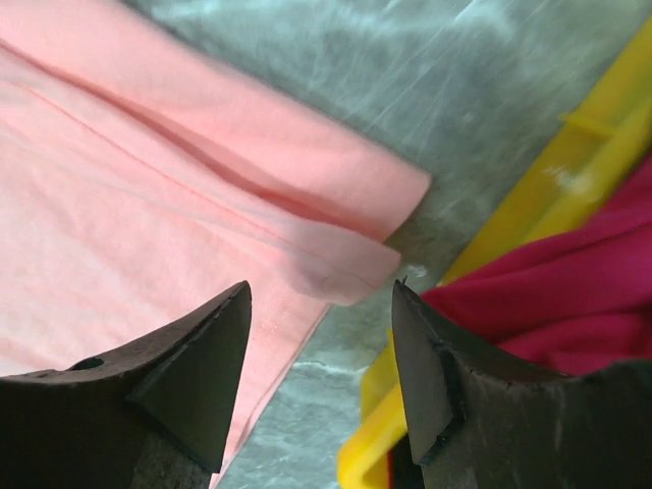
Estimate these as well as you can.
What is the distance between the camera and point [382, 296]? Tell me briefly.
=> Estimated at 21.1 centimetres.
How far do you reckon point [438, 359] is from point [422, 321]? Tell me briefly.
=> I'd say 2.3 centimetres.
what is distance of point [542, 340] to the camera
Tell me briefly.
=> Around 12.7 centimetres.
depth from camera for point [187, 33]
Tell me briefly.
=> Depth: 15.4 centimetres.
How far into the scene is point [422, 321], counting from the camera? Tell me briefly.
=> Roughly 10.3 centimetres.
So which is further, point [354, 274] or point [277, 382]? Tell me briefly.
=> The more distant is point [277, 382].
